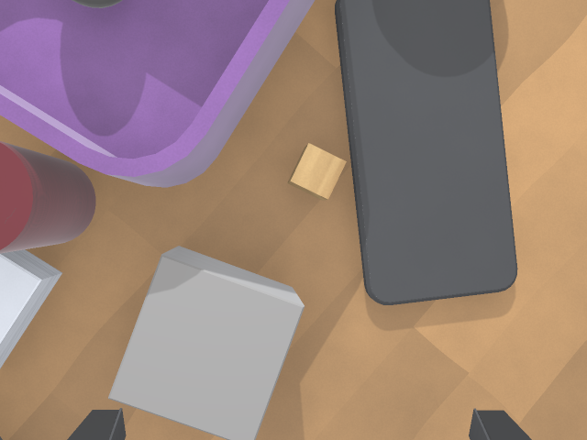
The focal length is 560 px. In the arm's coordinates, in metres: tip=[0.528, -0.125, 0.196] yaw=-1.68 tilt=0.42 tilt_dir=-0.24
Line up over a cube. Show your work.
Cube: pixel (316, 172)
Going straight down, the gripper lands at: (275, 336)
Error right in the image ≈ 0.018 m
Error up in the image ≈ 0.079 m
Image right, in the arm's axes = (cos(yaw), sin(yaw)) = (cos(-1.68), sin(-1.68)) = (-0.109, -0.994)
Image up, in the arm's axes = (-sin(yaw), cos(yaw)) = (0.994, -0.109)
Move = error right × image right + error up × image up = 0.018 × (-0.109, -0.994) + 0.079 × (0.994, -0.109) = (0.077, -0.027) m
Goal = tip + move = (0.528, -0.125) + (0.077, -0.027) = (0.605, -0.152) m
Distance to move = √(0.077² + (-0.027)²) = 0.082 m
Already lined up (within 0.02 m)? 0.082 ≥ 0.02, so no
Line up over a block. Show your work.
Block: pixel (208, 345)
Going straight down, the gripper lands at: (275, 336)
Error right in the image ≈ -0.029 m
Error up in the image ≈ 0.010 m
Image right, in the arm's axes = (cos(yaw), sin(yaw)) = (cos(-1.68), sin(-1.68)) = (-0.109, -0.994)
Image up, in the arm's axes = (-sin(yaw), cos(yaw)) = (0.994, -0.109)
Move = error right × image right + error up × image up = -0.029 × (-0.109, -0.994) + 0.010 × (0.994, -0.109) = (0.013, 0.028) m
Goal = tip + move = (0.528, -0.125) + (0.013, 0.028) = (0.541, -0.097) m
Distance to move = √(0.013² + 0.028²) = 0.031 m
Already lined up (within 0.02 m)? 0.031 ≥ 0.02, so no
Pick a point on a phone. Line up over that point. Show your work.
Phone: pixel (426, 148)
Going straight down, the gripper lands at: (275, 336)
Error right in the image ≈ 0.073 m
Error up in the image ≈ 0.092 m
Image right, in the arm's axes = (cos(yaw), sin(yaw)) = (cos(-1.68), sin(-1.68)) = (-0.109, -0.994)
Image up, in the arm's axes = (-sin(yaw), cos(yaw)) = (0.994, -0.109)
Move = error right × image right + error up × image up = 0.073 × (-0.109, -0.994) + 0.092 × (0.994, -0.109) = (0.083, -0.083) m
Goal = tip + move = (0.528, -0.125) + (0.083, -0.083) = (0.611, -0.208) m
Distance to move = √(0.083² + (-0.083)²) = 0.117 m
Already lined up (within 0.02 m)? 0.117 ≥ 0.02, so no
